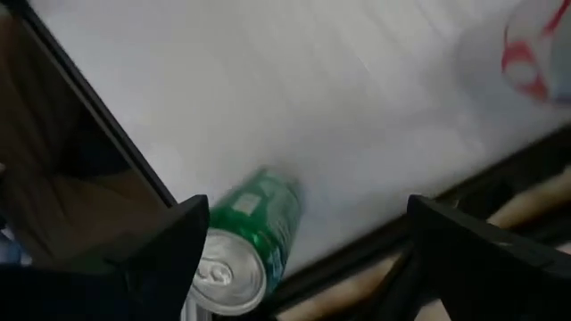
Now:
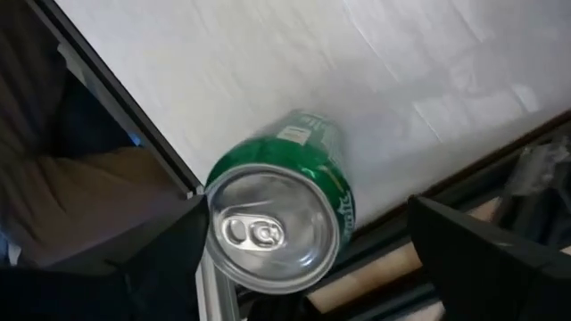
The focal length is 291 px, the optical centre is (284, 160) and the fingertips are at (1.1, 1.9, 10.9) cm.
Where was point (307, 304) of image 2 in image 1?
out of view
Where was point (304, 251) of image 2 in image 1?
[245, 288]
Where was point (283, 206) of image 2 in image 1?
[231, 257]
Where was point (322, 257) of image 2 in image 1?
[256, 292]
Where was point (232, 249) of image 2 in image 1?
[199, 282]
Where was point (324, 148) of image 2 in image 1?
[266, 214]
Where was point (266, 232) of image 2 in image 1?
[220, 273]
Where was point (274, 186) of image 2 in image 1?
[226, 244]
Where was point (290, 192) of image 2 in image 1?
[236, 249]
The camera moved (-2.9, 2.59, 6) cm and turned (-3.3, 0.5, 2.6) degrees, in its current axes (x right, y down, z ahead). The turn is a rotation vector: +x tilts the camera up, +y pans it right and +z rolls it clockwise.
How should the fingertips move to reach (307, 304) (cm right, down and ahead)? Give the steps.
In image 1: out of view, so can't triangulate
Depth ≈ 26.1 cm
Right of the camera ≈ 2.1 cm
Down from the camera ≈ 13.1 cm
Offset = (right, down, depth) - fingertips = (2.1, 13.1, 26.1) - (1.1, 1.9, 10.9) = (1.0, 11.2, 15.2) cm
Would the fingertips close on that exact spot? no
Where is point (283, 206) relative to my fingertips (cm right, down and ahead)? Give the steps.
In image 1: (231, 257)
Lens distortion: small
Without the rotation = (231, 257) rotated by (3.3, -0.5, -2.6) degrees = (233, 241)
Parallax in x = 233 - 283 = -50 px
Pixels from centre = 233 - 284 = -51 px
Depth = (focal length · move right - pixels from centre · move ahead) / parallax = (291 · (-2.9) - (-51) · 6) / (-50) = (-843.9 - (-306)) / (-50) = -537.9 / (-50) = 10.8 cm
Right of the camera = (x - centre x) · depth / focal length = (283 - 284) · 10.8 / 291 = 0.0 cm
Down from the camera = (y - centre y) · depth / focal length = (206 - 160) · 10.8 / 291 = 1.7 cm
Offset = (right, down, depth) - fingertips = (0.0, 1.7, 10.8) - (1.1, 1.9, 10.9) = (-1.1, -0.2, -0.1) cm
Would the fingertips close on that exact spot? yes
